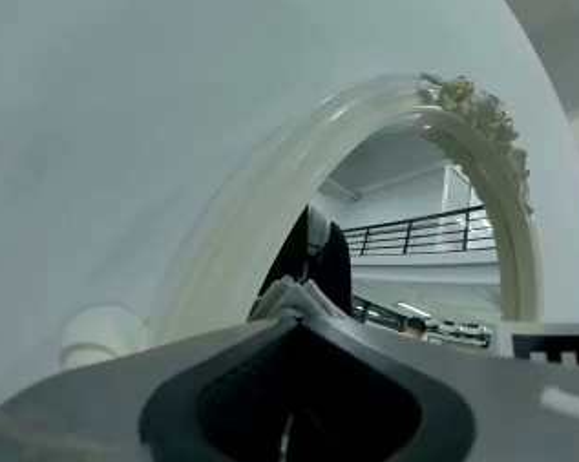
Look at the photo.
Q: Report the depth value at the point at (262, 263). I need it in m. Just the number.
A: 0.170
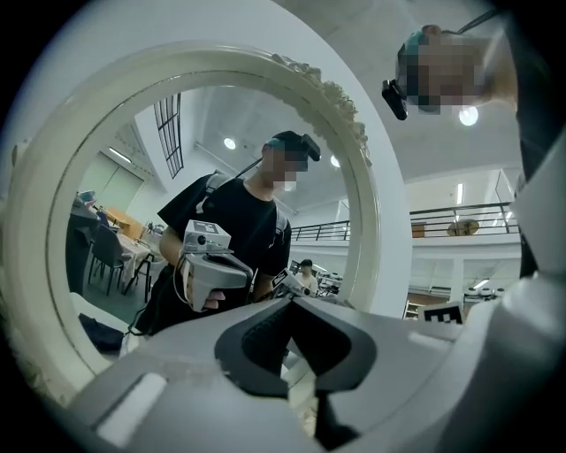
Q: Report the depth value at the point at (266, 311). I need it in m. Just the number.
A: 0.081
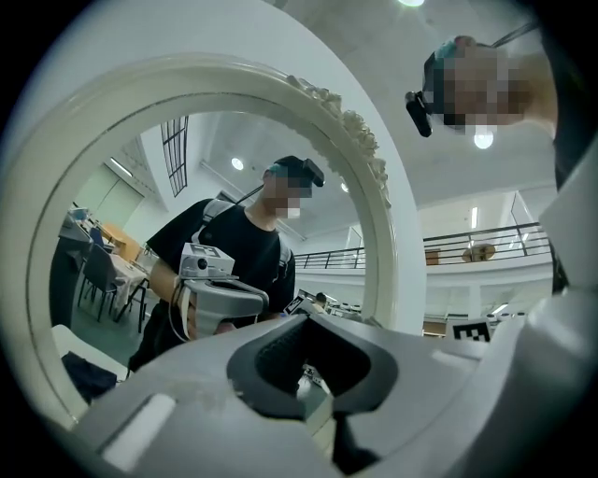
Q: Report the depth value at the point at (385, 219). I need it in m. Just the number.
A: 0.257
